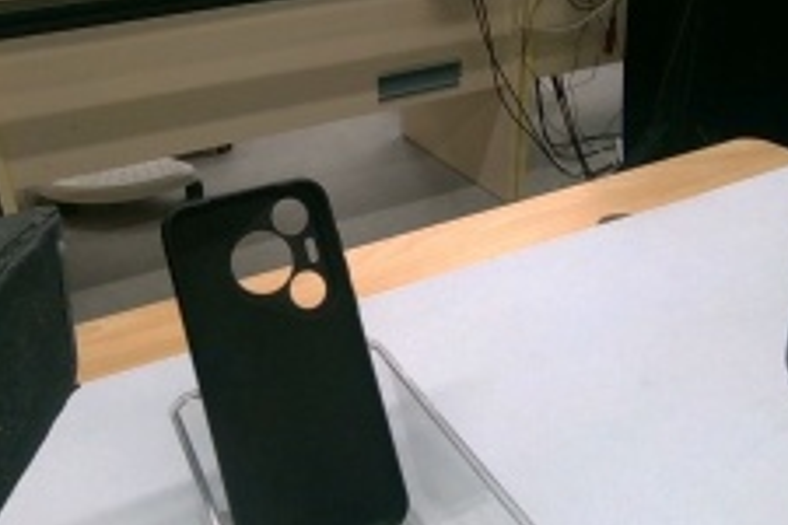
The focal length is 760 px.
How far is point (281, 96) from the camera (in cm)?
159.2
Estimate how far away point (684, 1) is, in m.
1.485
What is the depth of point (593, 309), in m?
0.497
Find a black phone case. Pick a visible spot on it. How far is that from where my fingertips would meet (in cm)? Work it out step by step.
Where the fingertips would meet: pixel (413, 237), depth ≈ 11.4 cm
Black phone case: pixel (281, 358), depth ≈ 34.1 cm
Forward = object depth − fingertip depth = 34.1 − 11.4 = 22.7 cm
Right of the fingertips ≈ -4.0 cm
Down from the fingertips ≈ 6.9 cm
Total distance = √(forward² + right² + down²) = √(22.7² + (-4.0)² + 6.9²) = 24.1 cm
